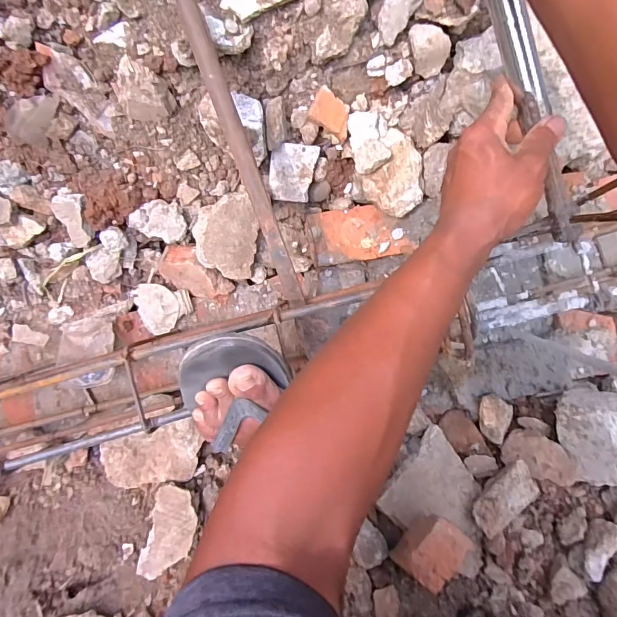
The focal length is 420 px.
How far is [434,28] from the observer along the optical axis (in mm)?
474

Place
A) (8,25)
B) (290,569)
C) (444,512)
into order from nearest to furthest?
(290,569), (8,25), (444,512)

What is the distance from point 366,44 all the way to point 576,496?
664 millimetres

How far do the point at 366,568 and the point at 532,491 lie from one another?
22.4 cm

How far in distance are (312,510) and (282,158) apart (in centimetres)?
43.7

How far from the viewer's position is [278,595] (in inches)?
7.60

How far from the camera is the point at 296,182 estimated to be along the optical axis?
0.55m

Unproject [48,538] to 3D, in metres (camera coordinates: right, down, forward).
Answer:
(-0.355, 0.308, 0.594)

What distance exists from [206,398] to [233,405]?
1.13 inches

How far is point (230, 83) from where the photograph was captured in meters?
0.51

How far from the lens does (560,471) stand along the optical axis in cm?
55.3

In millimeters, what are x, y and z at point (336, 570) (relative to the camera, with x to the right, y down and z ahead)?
(14, 131, 227)

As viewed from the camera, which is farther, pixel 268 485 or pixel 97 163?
pixel 97 163

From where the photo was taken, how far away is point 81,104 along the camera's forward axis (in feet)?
1.62

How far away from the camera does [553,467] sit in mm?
556

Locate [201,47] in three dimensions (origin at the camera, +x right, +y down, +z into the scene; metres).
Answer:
(-0.110, -0.270, 0.410)

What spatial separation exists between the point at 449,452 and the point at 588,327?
0.27 m

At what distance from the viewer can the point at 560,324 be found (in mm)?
618

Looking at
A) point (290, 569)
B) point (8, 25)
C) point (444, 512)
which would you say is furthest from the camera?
point (444, 512)

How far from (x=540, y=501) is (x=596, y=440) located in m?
0.12

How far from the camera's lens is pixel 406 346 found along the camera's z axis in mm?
263

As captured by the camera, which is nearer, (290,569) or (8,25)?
(290,569)

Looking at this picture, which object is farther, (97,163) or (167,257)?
(167,257)
